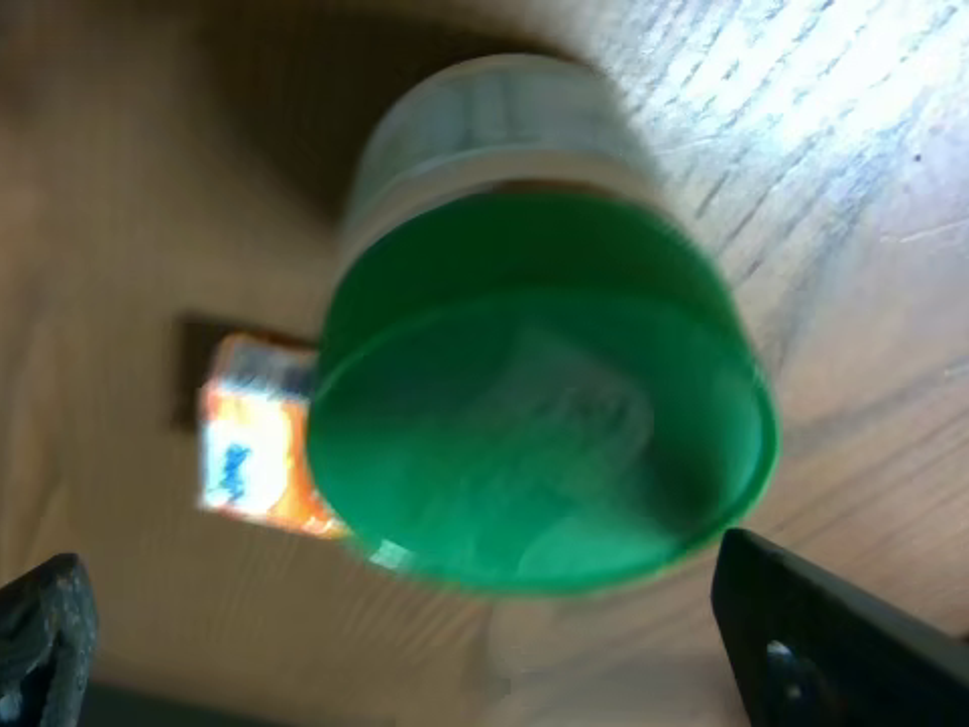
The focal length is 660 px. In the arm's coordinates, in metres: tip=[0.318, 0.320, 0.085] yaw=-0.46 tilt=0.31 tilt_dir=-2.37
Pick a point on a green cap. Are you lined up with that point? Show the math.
Green cap: at (542, 427)
Spot straight below the gripper: (399, 515)
Error right in the picture ~ 0.019 m
Error up in the picture ~ 0.022 m
Picture right, in the arm's axes = (cos(yaw), sin(yaw)) = (cos(-0.46), sin(-0.46)) = (0.896, -0.444)
Picture up, in the arm's axes = (-sin(yaw), cos(yaw)) = (0.444, 0.896)
Move = error right * picture right + error up * picture up = 0.019 * (0.896, -0.444) + 0.022 * (0.444, 0.896) = (0.027, 0.011) m
Goal = tip + move = (0.318, 0.320) + (0.027, 0.011) = (0.345, 0.331) m
Length of the move = sqrt(0.027**2 + 0.011**2) = 0.029 m
Lined up (within 0.02 m)? 0.029 >= 0.02, so no
